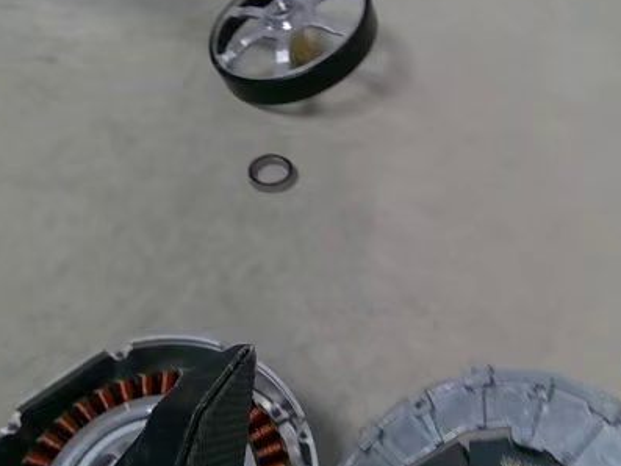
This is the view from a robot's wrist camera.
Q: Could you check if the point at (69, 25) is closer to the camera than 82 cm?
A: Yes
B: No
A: A
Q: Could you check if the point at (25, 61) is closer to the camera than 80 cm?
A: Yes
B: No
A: A
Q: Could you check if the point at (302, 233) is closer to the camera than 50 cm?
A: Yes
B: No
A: A
